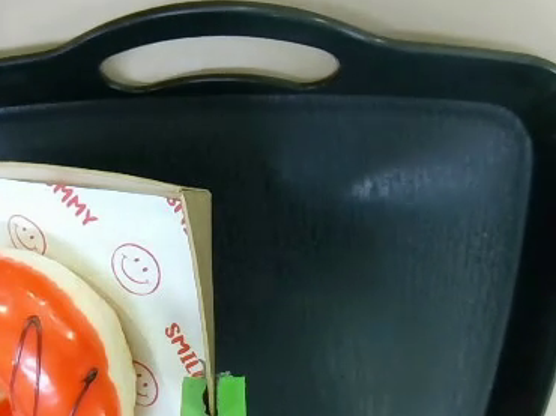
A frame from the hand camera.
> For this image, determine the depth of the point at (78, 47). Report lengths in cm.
roughly 17 cm
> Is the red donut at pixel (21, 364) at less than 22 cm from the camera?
yes
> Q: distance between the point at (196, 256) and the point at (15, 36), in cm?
roughly 13 cm
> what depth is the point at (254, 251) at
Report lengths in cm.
roughly 22 cm
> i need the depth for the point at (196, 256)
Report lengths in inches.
roughly 6 in
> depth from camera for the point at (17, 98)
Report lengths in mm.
roughly 199 mm
